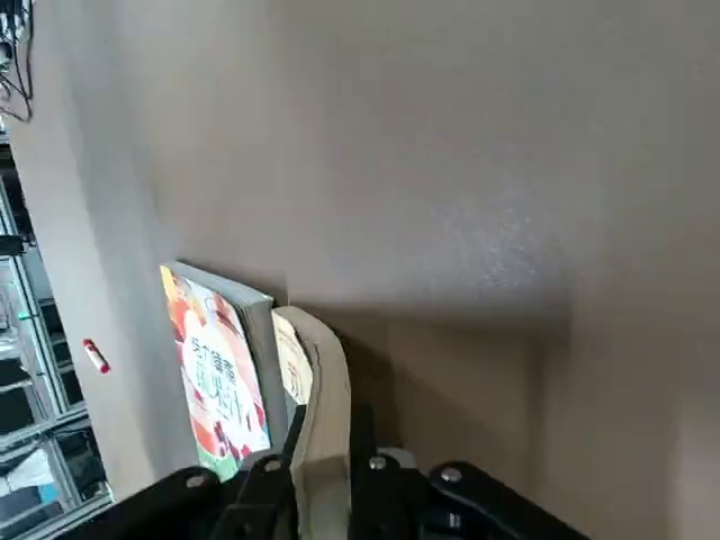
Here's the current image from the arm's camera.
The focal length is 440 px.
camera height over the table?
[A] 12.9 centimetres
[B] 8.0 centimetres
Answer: A
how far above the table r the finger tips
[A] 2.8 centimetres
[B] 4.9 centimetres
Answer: B
